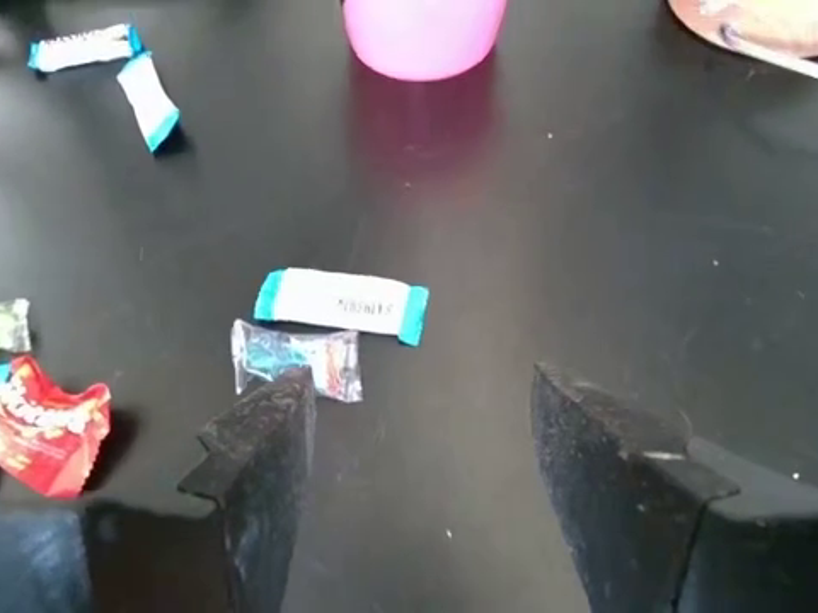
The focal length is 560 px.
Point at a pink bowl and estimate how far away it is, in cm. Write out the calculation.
Location: (421, 40)
Endpoints: (350, 40), (495, 40)
Span in the image = 495 - 350 = 145 px
True span: about 10.3 cm
Depth = focal length * true span / span in the image = 560 * 10.3 / 145 = 39.8 cm
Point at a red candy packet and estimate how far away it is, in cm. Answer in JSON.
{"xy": [38, 428], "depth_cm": 27.1}
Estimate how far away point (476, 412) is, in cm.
28.3
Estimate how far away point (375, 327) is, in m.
0.30
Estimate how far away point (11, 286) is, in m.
0.34
